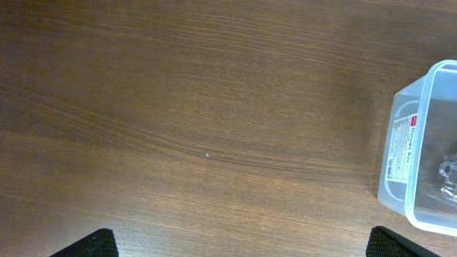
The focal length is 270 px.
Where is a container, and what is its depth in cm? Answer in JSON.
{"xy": [436, 123], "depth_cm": 37.6}
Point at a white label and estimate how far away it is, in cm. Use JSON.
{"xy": [404, 125], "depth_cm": 32.1}
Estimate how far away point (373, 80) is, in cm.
38.7
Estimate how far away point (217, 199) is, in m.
0.392
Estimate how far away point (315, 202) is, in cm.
38.4
